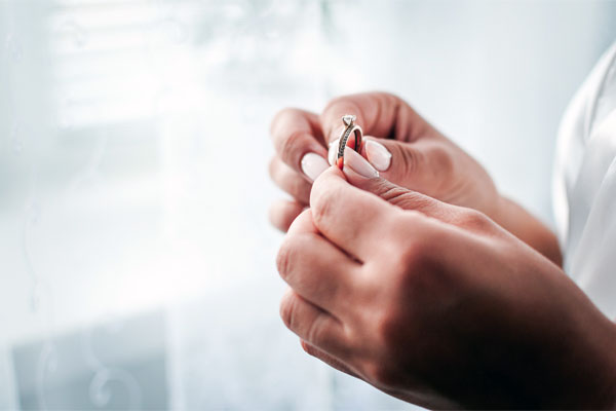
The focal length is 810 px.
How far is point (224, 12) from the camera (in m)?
0.489
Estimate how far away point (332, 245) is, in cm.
29.7
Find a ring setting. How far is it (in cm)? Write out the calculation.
Position in the image: (346, 136)
Edges: (341, 169), (353, 115)
Size in pixels = √((353 − 341)² + (169 − 115)²) = 55 px
Real size ≈ 2.3 cm
Depth = focal length × real size / size in pixels = 810 × 2.3 / 55 = 33.9 cm
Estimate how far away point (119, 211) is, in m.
0.489
